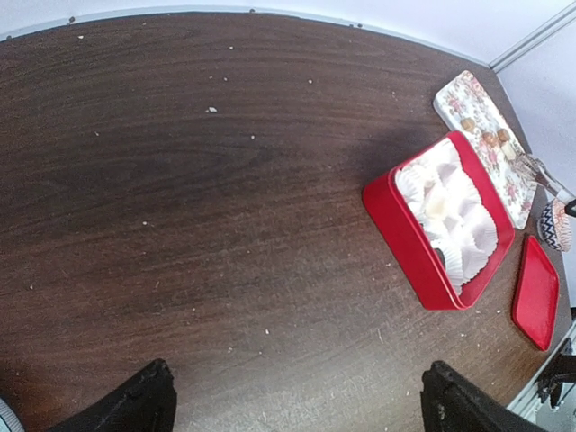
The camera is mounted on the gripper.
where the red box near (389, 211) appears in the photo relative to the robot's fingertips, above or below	above
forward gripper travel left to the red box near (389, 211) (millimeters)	231
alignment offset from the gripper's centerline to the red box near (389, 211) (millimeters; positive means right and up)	(97, -29)
